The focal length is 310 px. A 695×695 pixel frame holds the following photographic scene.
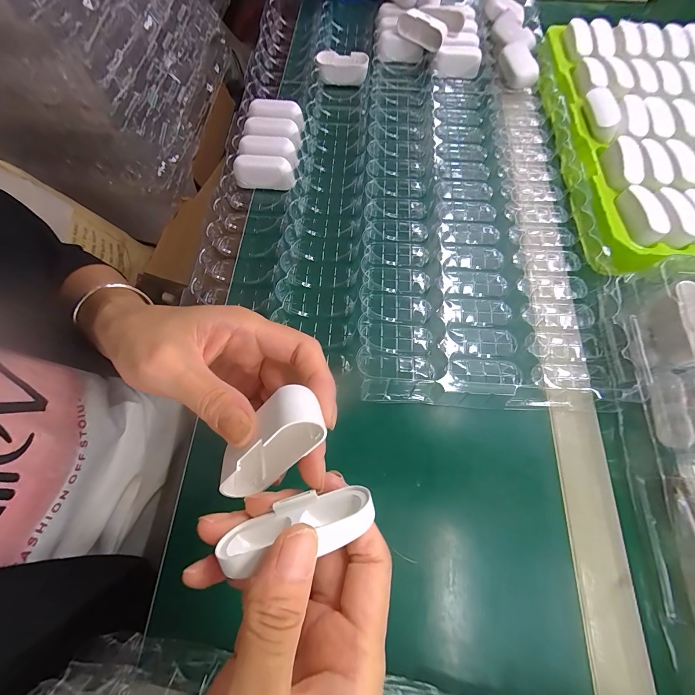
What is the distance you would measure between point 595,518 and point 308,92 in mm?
527

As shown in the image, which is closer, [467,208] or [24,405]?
[24,405]

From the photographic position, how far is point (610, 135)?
1.123ft

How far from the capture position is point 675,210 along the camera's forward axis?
0.972ft

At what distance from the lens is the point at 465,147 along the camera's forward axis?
37.1cm

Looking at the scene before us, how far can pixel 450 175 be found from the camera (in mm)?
357

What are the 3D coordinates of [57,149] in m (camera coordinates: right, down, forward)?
(-0.643, -0.439, 0.679)

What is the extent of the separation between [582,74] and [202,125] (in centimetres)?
85.5

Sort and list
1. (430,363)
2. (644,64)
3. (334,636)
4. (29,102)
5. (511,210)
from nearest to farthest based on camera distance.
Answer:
(334,636) → (430,363) → (511,210) → (644,64) → (29,102)

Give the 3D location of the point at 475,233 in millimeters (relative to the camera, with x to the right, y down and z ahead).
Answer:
(136, -120, 325)

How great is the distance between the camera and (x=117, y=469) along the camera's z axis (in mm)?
268

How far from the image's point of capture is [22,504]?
0.177 m

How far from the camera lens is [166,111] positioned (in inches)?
28.36

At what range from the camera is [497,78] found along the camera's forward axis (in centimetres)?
40.4

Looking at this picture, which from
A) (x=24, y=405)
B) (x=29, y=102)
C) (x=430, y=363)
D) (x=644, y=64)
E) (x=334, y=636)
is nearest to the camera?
(x=334, y=636)

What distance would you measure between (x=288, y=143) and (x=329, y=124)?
0.079 meters

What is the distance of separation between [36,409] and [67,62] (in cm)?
69.2

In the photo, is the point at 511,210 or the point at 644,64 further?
the point at 644,64

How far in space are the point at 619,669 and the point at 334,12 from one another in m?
0.776

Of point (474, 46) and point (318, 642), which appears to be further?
point (474, 46)

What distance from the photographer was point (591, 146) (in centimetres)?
34.3

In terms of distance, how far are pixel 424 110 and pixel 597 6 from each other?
43.3 centimetres

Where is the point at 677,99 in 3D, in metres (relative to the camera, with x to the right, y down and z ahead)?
(0.395, -0.297, 0.368)
